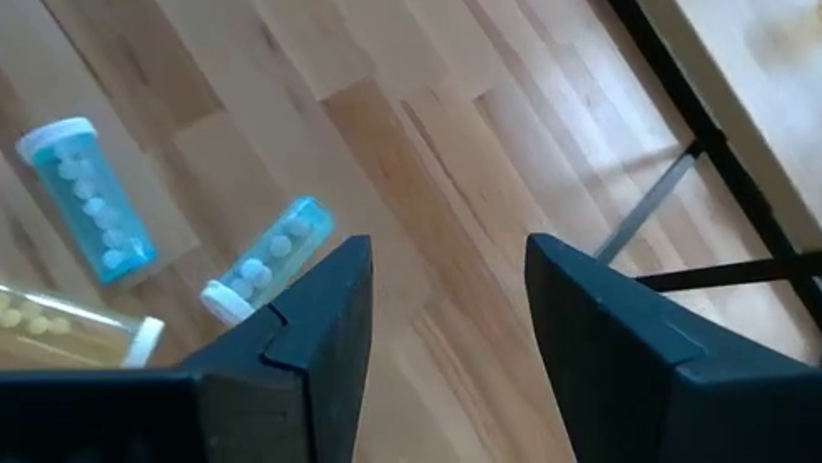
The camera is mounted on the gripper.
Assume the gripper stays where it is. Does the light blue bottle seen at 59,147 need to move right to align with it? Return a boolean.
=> True
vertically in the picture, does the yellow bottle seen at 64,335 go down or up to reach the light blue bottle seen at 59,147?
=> up
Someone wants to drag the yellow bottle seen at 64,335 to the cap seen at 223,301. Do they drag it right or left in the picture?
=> right
